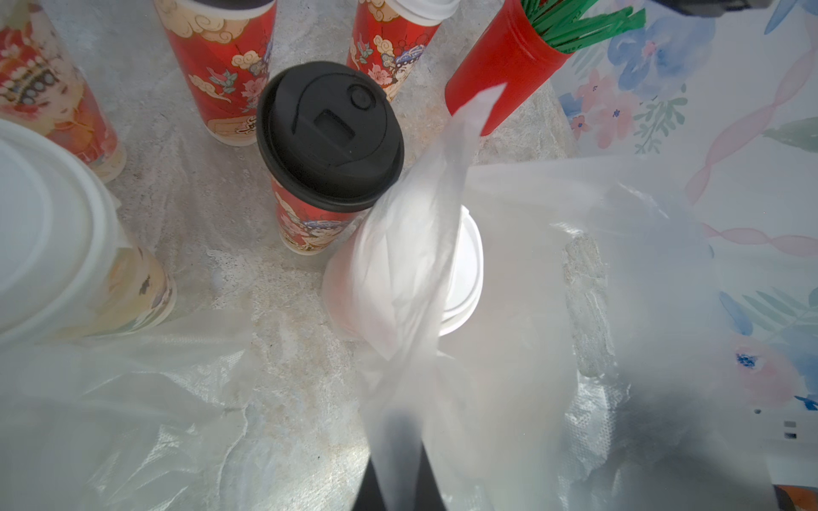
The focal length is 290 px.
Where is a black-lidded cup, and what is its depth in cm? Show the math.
Pixel: (330, 137)
Opposite edges: (268, 168), (401, 136)
Span in pixels = √((401 − 268)² + (168 − 136)²) = 137 px
True span ≈ 7.9 cm
Distance from the camera = focal length × true span ÷ span in pixels = 290 × 7.9 ÷ 137 = 16.7 cm
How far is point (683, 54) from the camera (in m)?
0.470
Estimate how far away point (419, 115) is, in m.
0.413
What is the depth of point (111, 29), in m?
0.280
